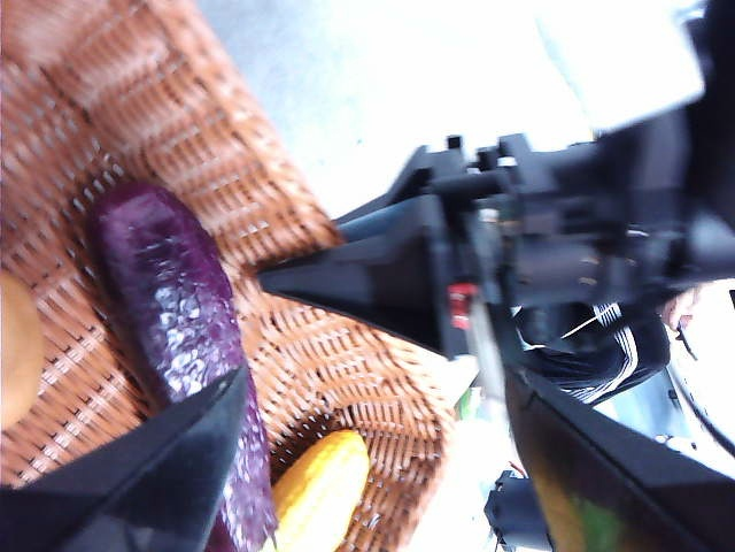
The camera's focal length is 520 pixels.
distance camera the eggplant at pixel [172, 322]
I need it in centimeters. Answer in JSON.

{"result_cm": 20}

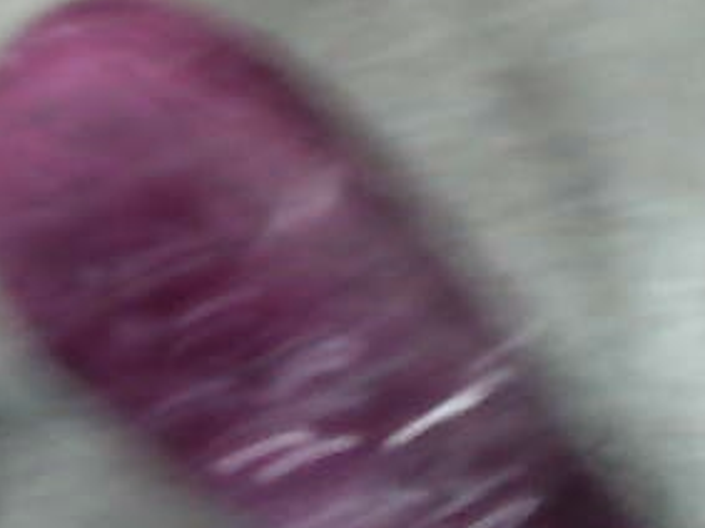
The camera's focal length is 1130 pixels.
distance camera the eggplant at pixel [325, 402]
I need it in centimeters. Answer in JSON.

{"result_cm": 11}

